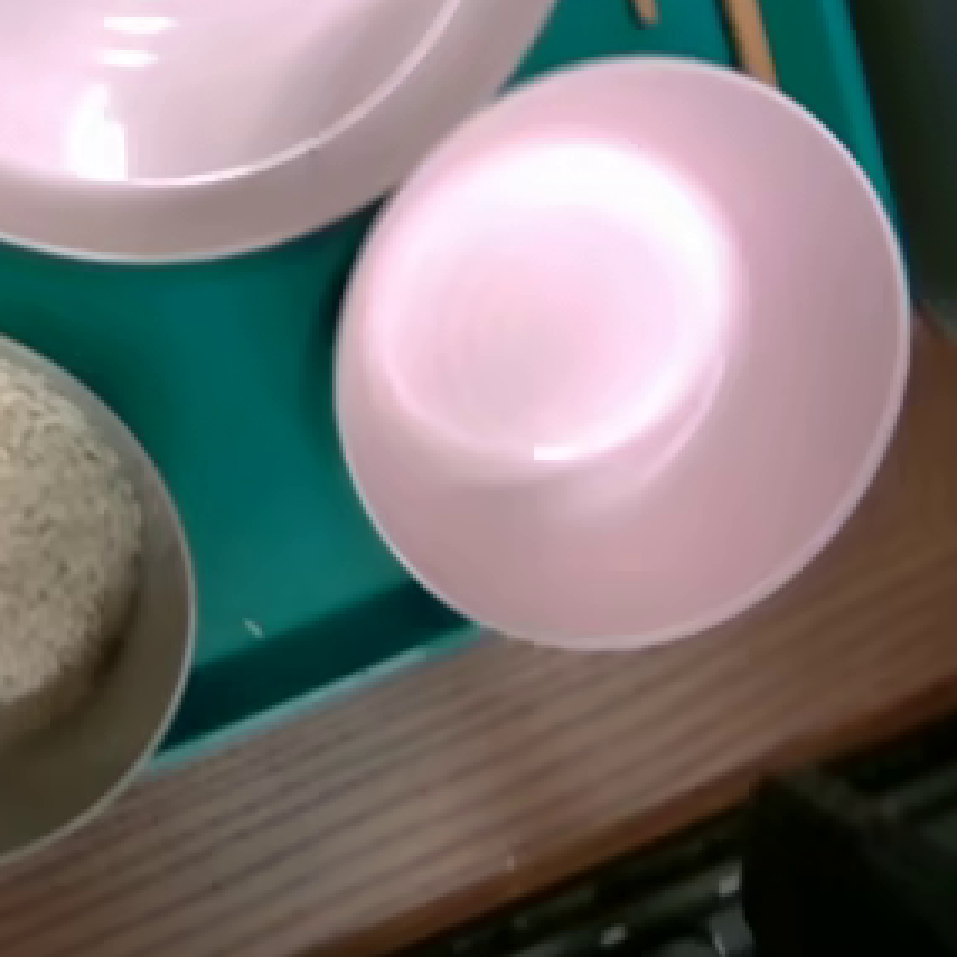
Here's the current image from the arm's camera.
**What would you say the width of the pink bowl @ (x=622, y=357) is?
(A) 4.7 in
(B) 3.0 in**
(A) 4.7 in

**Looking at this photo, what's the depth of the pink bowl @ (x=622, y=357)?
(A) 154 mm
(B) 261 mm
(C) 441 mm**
(B) 261 mm

